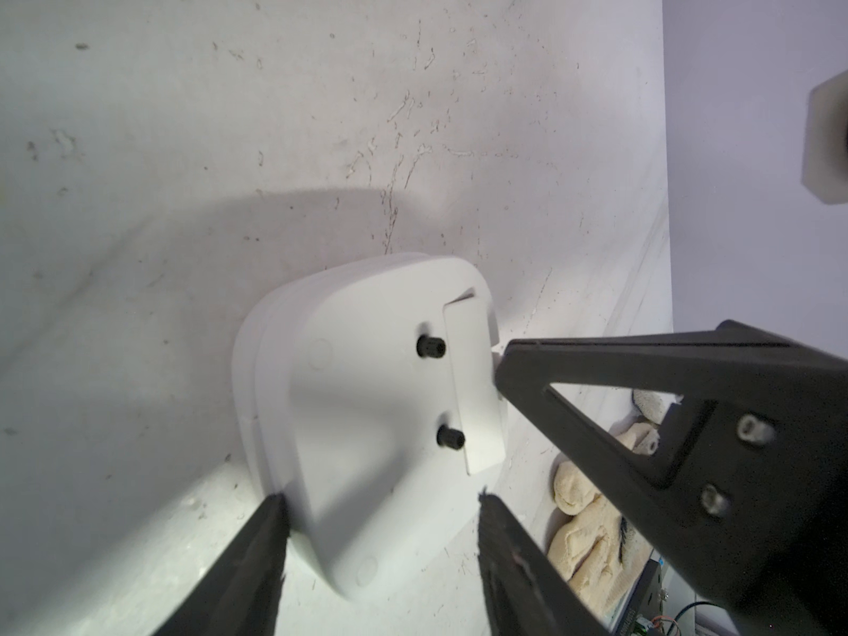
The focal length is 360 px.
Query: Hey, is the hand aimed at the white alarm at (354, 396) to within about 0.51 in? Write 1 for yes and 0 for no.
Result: 0
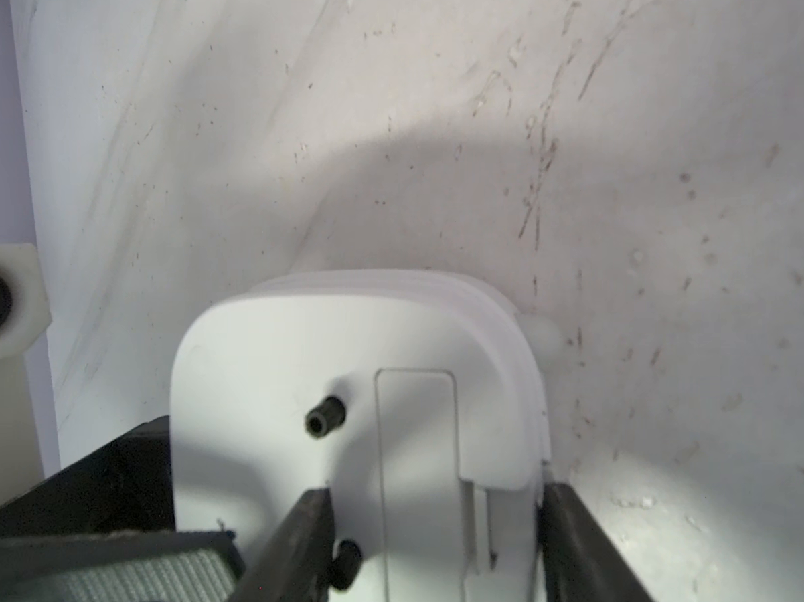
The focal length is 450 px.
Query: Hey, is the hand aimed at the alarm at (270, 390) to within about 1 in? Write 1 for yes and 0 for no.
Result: 0
